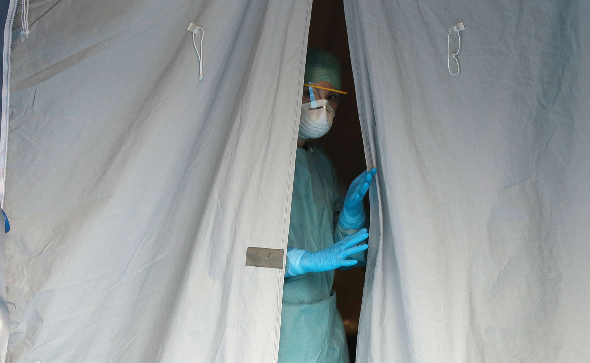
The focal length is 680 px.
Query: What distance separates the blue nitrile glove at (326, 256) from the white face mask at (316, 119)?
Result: approx 44 cm
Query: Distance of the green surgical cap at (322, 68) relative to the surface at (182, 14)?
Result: 56 cm
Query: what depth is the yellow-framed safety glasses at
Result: The depth is 204 cm.
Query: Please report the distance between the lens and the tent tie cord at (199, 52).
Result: Somewhere near 181 cm.
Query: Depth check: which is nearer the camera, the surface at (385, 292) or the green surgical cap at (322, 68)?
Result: The surface at (385, 292), I think.
